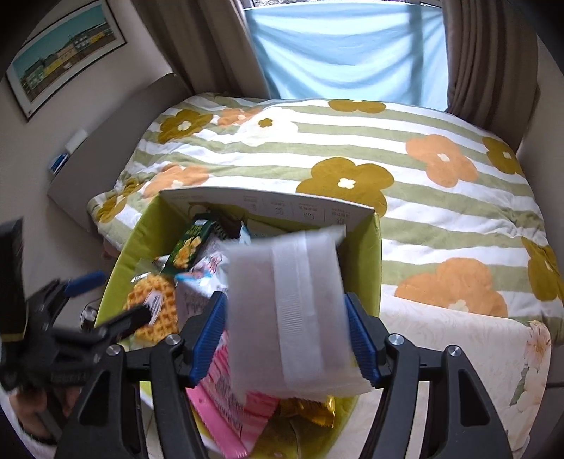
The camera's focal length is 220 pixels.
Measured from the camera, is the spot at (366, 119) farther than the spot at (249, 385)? yes
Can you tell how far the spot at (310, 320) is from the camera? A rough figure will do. about 95 mm
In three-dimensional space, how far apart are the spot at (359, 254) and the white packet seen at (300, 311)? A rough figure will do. about 124 mm
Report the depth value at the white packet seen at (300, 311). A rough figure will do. about 98 mm
